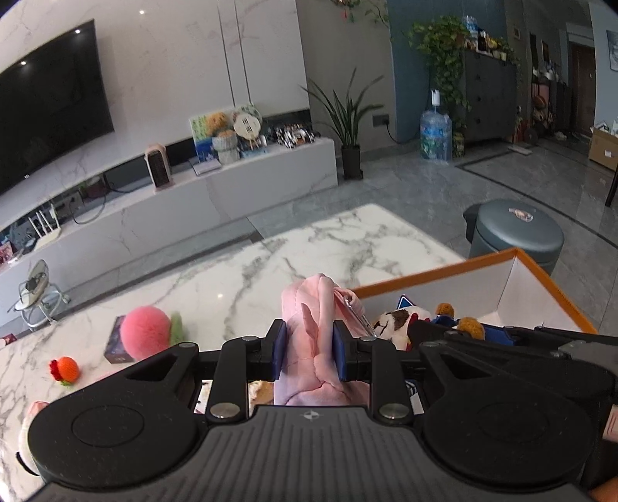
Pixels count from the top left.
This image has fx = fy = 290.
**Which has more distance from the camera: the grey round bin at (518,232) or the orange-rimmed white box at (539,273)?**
The grey round bin is the farther one.

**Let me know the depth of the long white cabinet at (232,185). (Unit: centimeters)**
The long white cabinet at (232,185) sits about 141.0 centimeters away.

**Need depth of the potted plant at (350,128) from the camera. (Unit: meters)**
1.618 meters or so.

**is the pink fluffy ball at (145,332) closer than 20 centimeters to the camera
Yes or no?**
no

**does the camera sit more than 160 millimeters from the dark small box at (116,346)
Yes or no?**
yes

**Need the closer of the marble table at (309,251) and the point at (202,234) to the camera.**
The marble table at (309,251) is closest.

